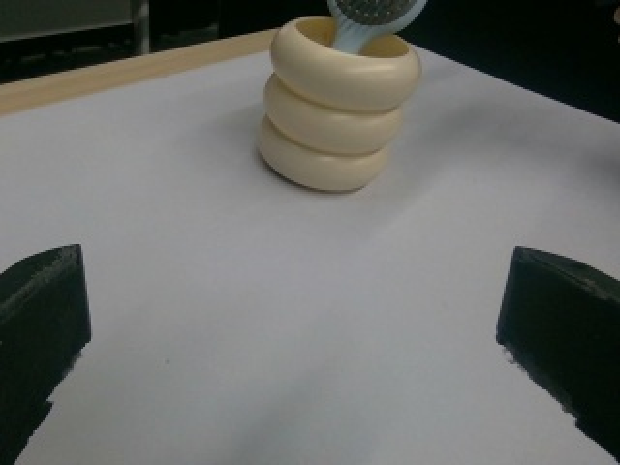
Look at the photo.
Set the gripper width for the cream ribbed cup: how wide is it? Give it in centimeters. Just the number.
9.5
